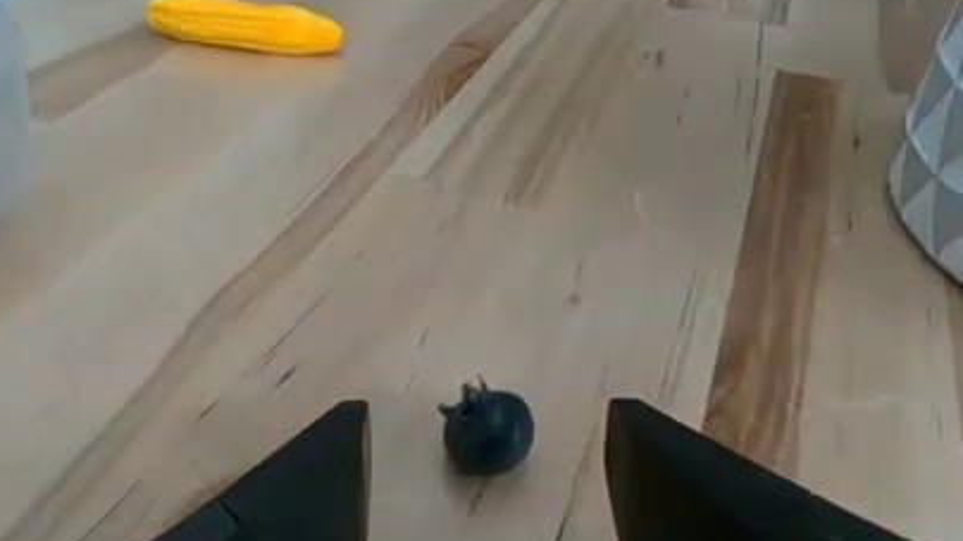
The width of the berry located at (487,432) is 1.5 cm.
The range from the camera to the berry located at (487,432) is 12.4 cm.
